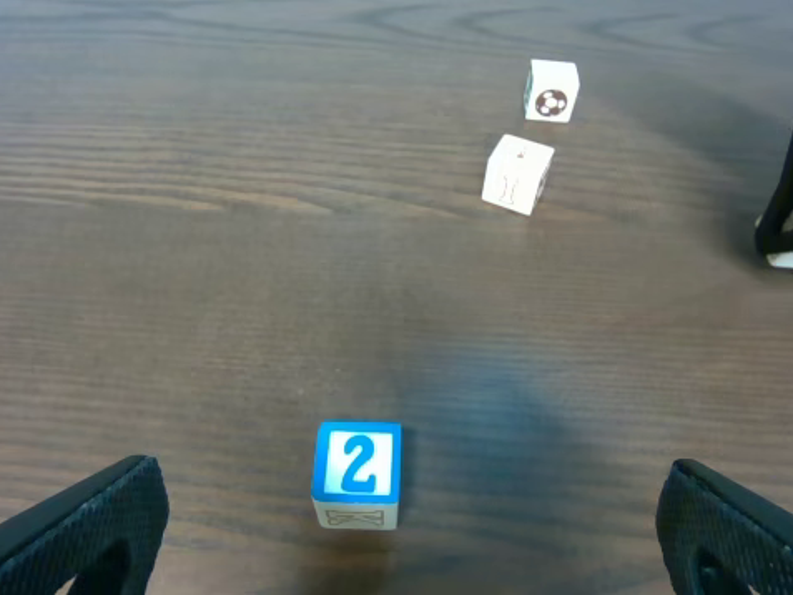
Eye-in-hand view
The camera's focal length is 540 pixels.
### For someone standing across from the camera and looking straight back at it, is the block at (358, 446) to the right or left of the cube at (549, 98)?
right

### A laser rangefinder at the camera fires one pulse that strikes both the block at (358, 446) and the cube at (549, 98). Does the reflection off the block at (358, 446) come back earlier?
yes

### Which side of the frame should the arm head for if it wants to touch the cube at (549, 98): right or left?
right

### Of the statements the cube at (549, 98) is nearer or the block at (358, 446) is nearer, regarding closeness to the lens, which one holds?
the block is nearer

